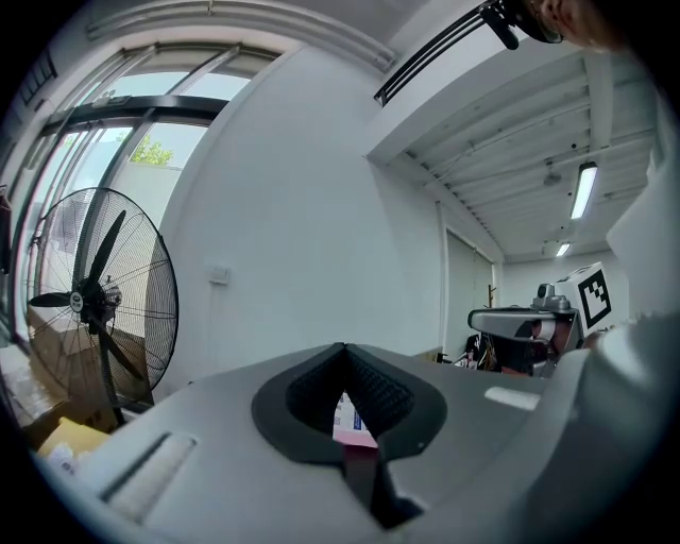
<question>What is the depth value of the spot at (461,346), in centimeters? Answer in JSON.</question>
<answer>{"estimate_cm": 215.3}</answer>
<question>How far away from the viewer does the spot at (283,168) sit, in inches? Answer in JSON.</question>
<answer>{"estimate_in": 32.6}</answer>
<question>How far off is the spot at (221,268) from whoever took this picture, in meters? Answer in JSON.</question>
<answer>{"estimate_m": 0.652}</answer>
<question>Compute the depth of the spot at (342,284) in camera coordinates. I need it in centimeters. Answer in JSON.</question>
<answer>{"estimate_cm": 94.7}</answer>
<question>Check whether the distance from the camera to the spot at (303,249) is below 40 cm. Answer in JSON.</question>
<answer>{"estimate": false}</answer>
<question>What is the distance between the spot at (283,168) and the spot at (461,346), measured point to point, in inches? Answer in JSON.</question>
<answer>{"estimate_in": 129.8}</answer>
